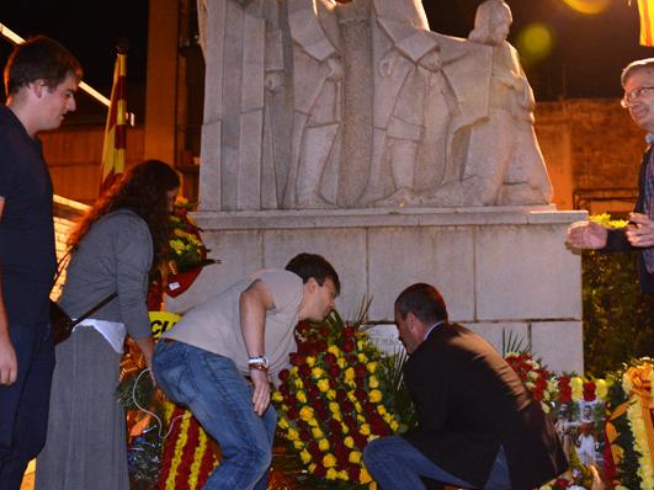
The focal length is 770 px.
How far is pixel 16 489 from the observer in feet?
9.98

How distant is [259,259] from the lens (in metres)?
5.45

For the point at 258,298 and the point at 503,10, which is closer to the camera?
the point at 258,298

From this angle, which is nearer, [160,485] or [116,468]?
[116,468]

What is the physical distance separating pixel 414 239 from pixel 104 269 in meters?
2.49

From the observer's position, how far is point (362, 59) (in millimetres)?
5874

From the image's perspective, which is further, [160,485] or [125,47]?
[125,47]

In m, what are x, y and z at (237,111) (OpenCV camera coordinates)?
(-0.67, -0.99, 5.80)

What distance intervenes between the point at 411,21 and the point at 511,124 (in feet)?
3.48

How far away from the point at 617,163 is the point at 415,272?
48.5 feet

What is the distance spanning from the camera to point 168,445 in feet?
14.1

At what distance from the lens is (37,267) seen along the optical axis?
2.89 m

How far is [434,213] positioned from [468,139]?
26.7 inches

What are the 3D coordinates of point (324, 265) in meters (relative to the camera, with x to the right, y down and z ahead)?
(-0.01, 0.09, 3.33)

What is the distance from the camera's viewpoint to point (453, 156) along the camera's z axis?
18.6 feet

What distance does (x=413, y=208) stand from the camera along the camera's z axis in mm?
5433

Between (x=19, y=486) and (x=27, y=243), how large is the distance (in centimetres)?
99

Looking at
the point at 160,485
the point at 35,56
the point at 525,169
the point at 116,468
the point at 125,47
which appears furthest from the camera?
the point at 125,47

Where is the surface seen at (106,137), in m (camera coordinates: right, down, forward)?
(-2.24, -1.09, 7.97)

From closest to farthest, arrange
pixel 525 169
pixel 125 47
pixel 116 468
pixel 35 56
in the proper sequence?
pixel 35 56 → pixel 116 468 → pixel 525 169 → pixel 125 47

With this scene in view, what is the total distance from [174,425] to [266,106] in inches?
101

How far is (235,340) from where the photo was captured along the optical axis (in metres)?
3.11

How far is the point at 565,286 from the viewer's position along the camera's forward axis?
5158mm
